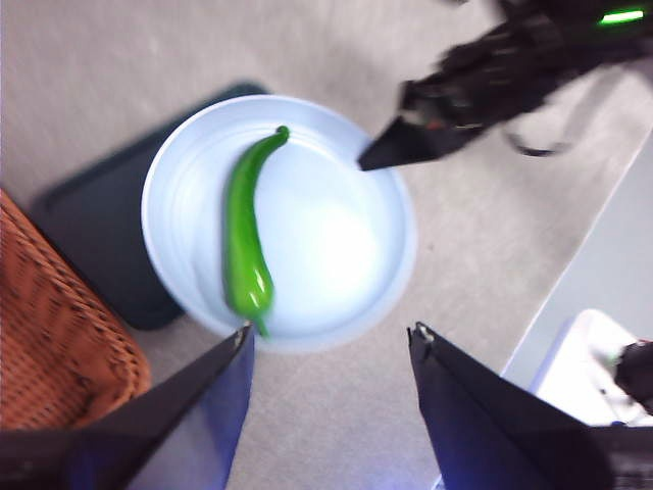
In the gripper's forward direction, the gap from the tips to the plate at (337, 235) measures 29.5 cm.
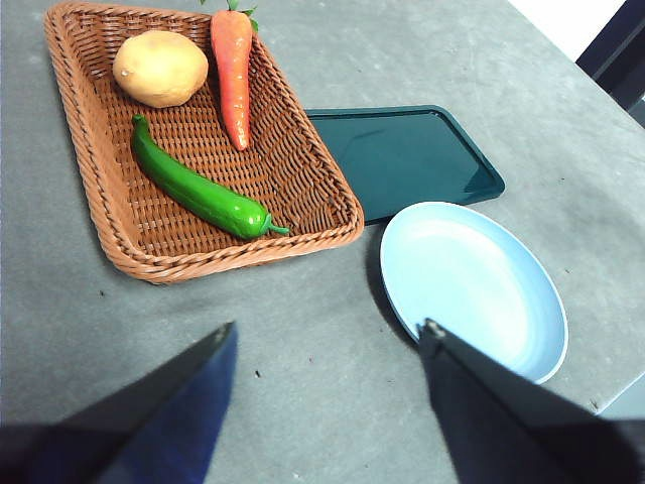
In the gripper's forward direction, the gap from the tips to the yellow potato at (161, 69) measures 31.2 cm.
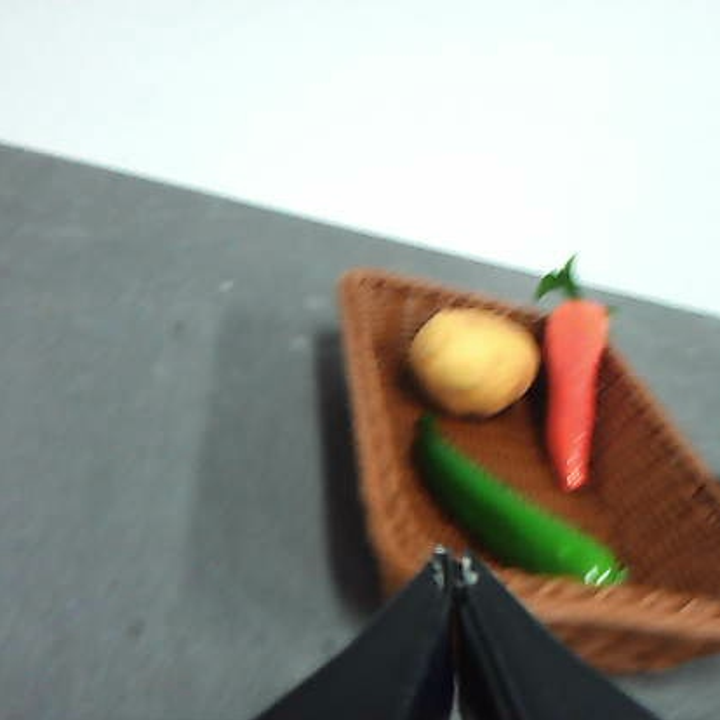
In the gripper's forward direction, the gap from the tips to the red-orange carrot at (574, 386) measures 35.7 cm.
